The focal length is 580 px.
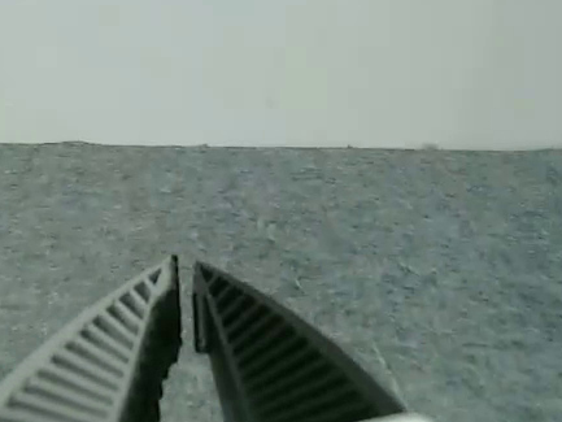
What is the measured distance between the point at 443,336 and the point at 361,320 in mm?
42

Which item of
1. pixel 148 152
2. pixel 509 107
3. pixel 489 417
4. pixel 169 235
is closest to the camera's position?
pixel 489 417

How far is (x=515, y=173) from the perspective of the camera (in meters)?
0.456

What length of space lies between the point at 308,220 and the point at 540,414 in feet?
0.572

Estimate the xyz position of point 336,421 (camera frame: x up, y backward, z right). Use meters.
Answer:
(-0.029, -0.083, 0.008)

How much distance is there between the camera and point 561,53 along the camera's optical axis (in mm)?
490

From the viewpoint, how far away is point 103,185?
403mm

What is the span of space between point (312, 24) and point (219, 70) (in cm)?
8.3

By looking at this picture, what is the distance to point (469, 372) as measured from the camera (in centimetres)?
29.6

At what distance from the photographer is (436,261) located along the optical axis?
1.207ft

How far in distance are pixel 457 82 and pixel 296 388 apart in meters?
0.456

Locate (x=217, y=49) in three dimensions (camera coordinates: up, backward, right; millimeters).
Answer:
(129, -459, -51)

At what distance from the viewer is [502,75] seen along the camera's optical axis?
49.9 centimetres

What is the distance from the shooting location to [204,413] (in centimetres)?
26.8

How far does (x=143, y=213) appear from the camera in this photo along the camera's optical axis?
1.246 feet

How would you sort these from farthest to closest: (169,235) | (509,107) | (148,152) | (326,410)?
(509,107) → (148,152) → (169,235) → (326,410)

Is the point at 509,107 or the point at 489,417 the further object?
the point at 509,107

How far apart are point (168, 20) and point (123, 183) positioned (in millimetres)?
134

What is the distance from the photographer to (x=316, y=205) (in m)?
0.410

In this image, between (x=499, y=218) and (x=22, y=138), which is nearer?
(x=499, y=218)

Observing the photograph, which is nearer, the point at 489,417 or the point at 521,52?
the point at 489,417

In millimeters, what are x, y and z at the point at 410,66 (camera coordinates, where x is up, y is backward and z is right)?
(119, -487, 107)

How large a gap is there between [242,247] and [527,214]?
0.644 feet
